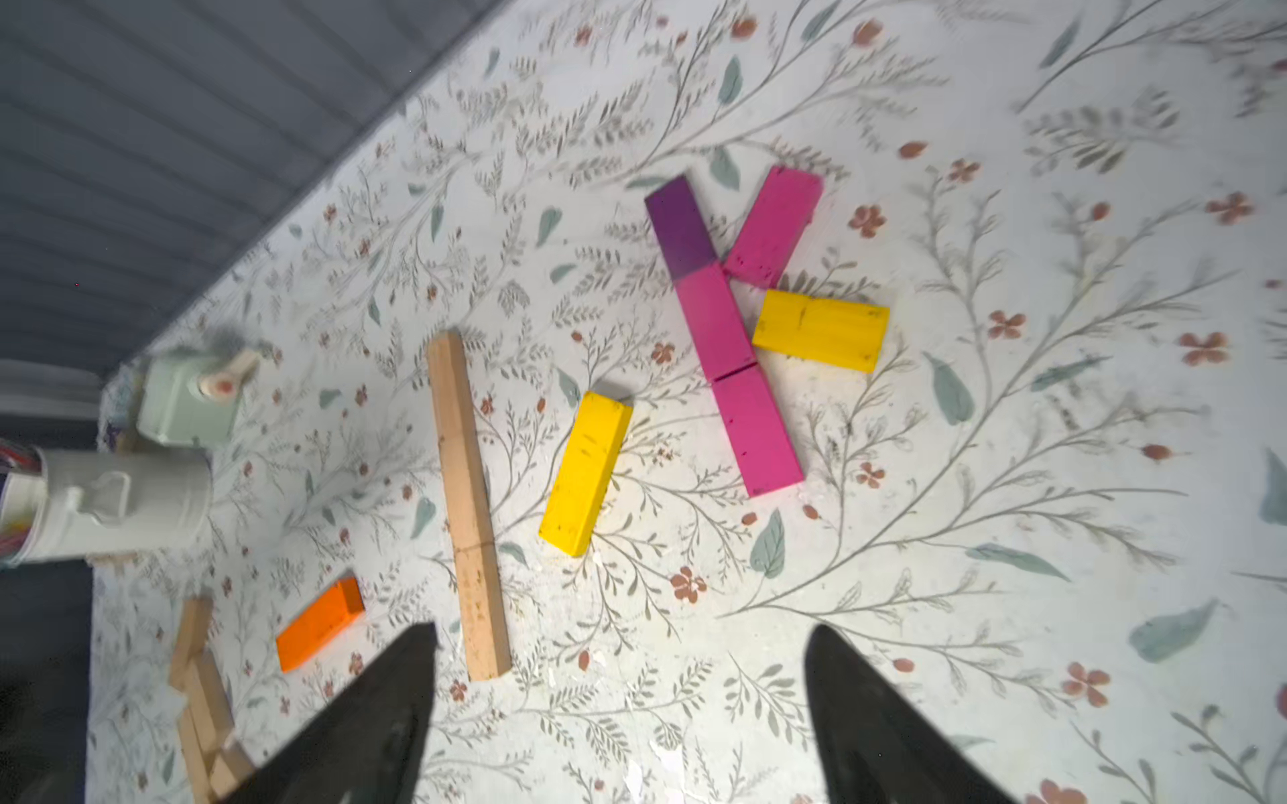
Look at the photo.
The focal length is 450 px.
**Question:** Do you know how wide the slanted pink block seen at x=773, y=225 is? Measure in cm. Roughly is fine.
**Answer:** about 3 centimetres

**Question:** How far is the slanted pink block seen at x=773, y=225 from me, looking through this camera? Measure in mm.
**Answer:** about 248 millimetres

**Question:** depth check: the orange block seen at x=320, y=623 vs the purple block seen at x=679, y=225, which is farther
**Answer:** the orange block

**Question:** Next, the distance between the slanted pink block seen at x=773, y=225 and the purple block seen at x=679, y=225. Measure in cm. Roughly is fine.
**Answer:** about 6 centimetres

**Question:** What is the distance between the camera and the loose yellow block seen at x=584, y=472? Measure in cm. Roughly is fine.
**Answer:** about 28 centimetres

